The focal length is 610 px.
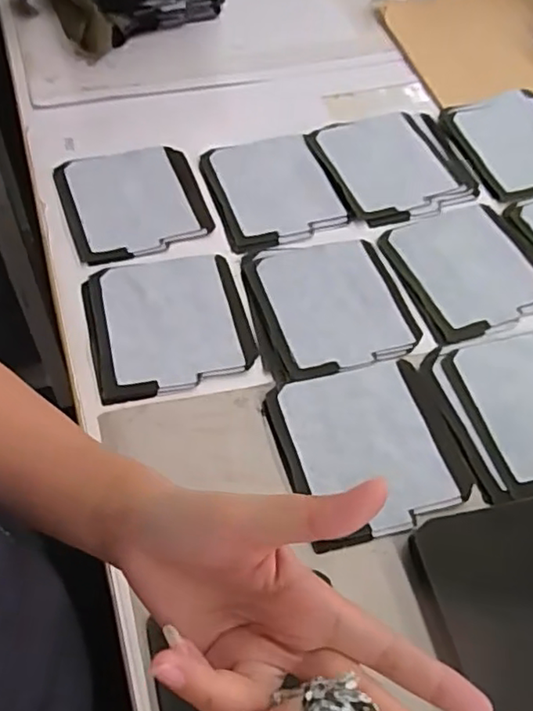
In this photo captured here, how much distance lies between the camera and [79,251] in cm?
55.9

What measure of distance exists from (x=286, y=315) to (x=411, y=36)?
0.459m

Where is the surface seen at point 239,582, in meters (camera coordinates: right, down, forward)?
(-0.013, 0.100, 0.251)

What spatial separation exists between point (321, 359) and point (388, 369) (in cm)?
5.7

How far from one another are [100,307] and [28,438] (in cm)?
21.4

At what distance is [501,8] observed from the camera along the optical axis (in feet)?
2.798

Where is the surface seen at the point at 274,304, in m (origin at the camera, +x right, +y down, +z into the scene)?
(0.001, -0.037, 0.550)

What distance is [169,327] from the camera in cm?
52.0

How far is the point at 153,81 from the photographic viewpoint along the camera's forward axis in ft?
2.291

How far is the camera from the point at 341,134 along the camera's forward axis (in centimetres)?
69.4

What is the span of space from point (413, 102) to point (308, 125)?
4.87 inches

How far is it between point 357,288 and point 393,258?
56 mm

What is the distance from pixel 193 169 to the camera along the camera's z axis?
0.650m

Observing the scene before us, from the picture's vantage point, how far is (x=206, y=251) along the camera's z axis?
22.90 inches

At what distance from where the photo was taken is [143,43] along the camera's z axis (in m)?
0.746

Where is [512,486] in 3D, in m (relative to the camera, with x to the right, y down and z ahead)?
(0.180, 0.106, 0.475)

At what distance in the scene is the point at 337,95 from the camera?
0.724 meters
